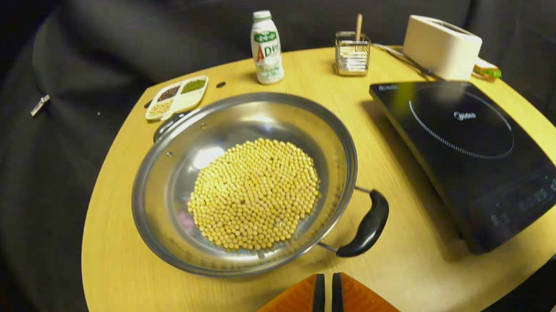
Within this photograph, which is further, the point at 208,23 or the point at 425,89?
the point at 208,23

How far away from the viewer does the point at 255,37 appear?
0.42 metres

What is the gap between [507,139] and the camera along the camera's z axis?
8.62 inches

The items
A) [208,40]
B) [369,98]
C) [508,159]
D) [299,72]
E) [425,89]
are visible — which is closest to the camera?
[508,159]

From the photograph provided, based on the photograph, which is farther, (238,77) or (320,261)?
(238,77)

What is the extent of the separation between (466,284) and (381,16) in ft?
2.85

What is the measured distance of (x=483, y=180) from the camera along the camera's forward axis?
0.628ft

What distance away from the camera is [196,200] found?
0.949 ft

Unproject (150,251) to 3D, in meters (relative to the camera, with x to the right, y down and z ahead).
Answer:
(-0.188, 0.143, 0.257)

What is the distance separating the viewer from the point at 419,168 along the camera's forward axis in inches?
11.06

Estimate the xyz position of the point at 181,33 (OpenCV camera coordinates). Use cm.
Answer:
(-33.3, -44.3, 58.6)

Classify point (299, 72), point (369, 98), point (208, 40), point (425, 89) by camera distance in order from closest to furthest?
point (425, 89)
point (369, 98)
point (299, 72)
point (208, 40)

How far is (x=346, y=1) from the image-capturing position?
1.874 ft

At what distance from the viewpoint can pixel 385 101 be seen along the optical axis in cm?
32.3

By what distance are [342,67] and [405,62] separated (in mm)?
230

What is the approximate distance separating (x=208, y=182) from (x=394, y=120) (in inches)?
11.18

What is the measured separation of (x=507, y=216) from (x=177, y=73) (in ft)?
2.96

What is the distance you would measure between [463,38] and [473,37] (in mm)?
39

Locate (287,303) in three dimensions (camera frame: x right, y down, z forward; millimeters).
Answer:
(0, 87, 96)

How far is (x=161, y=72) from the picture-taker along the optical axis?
0.66m

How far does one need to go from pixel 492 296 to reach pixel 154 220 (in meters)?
0.42

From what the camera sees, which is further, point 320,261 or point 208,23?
point 208,23

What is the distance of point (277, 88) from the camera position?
497 millimetres
